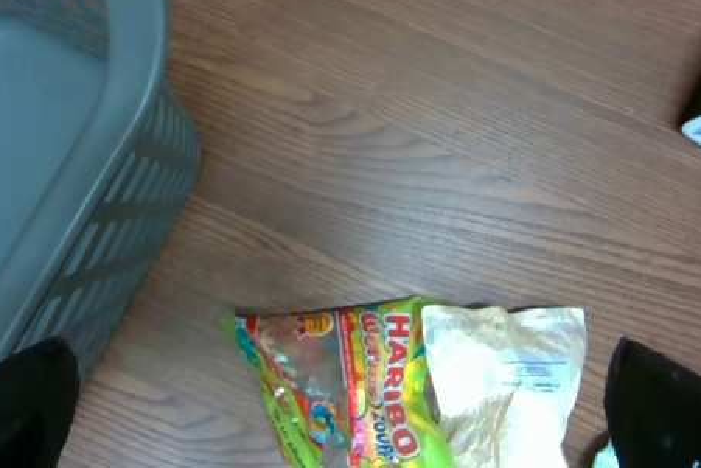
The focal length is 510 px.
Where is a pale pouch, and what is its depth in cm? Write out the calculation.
Location: (505, 358)
Opposite edges: (434, 386), (578, 386)
Apparent size = 578 − 434 = 144 px
Actual size ≈ 11.1 cm
Depth = focal length × actual size ÷ apparent size = 510 × 11.1 ÷ 144 = 39.3 cm
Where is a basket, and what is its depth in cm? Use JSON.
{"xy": [17, 150], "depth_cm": 42.5}
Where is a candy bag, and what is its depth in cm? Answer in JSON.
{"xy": [339, 359], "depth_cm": 38.9}
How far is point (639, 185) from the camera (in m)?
0.44
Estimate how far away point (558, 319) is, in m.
0.42
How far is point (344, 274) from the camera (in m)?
0.43
